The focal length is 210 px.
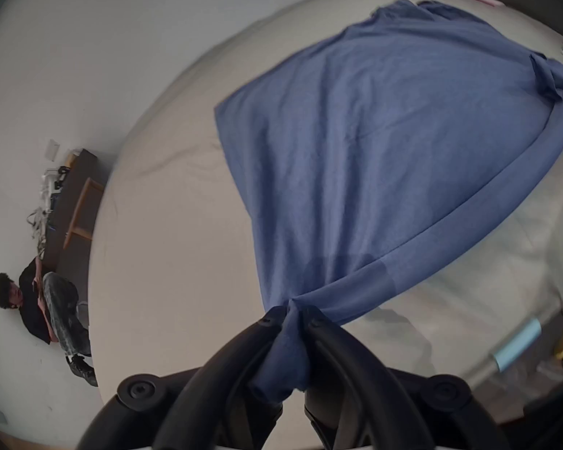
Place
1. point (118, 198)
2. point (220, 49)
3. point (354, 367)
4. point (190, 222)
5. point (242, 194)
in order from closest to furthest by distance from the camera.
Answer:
1. point (354, 367)
2. point (242, 194)
3. point (190, 222)
4. point (118, 198)
5. point (220, 49)

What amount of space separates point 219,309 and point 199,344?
0.189 feet

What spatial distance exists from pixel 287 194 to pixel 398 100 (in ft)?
0.55

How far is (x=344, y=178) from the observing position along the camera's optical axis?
0.18 meters

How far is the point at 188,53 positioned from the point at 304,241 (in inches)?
51.98

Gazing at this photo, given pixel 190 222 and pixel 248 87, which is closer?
pixel 190 222

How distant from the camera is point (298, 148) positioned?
0.735 feet

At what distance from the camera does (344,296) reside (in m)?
0.13

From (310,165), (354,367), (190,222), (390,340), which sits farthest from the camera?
(190,222)

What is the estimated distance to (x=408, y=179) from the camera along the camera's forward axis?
15.0 centimetres

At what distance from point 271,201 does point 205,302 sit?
147 millimetres

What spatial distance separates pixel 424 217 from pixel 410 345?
105 millimetres

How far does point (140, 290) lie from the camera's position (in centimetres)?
31.6

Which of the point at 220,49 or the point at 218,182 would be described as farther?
the point at 220,49

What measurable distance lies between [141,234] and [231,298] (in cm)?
29.9

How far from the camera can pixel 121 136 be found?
3.450 feet

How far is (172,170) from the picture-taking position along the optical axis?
40.1 centimetres

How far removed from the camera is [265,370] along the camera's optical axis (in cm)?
6.6

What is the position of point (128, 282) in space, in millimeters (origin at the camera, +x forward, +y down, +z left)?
(352, 123, 328)

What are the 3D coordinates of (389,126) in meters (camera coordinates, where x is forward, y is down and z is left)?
(0.174, -0.100, -0.108)

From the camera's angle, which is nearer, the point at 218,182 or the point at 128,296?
the point at 218,182

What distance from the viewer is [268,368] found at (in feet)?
0.22

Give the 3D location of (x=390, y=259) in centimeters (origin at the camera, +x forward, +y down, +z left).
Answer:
(13.1, 2.5, -7.7)
